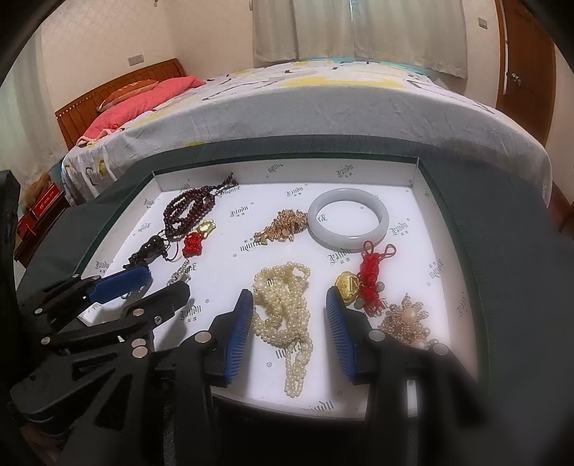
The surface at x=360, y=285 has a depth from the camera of 5 inches.
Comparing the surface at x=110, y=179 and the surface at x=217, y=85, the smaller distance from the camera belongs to the surface at x=110, y=179.
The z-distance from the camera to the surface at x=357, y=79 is 14 inches.
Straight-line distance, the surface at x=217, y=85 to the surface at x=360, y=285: 44 inches.
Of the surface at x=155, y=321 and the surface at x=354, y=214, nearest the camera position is the surface at x=155, y=321.
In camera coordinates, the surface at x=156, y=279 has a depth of 7 inches.
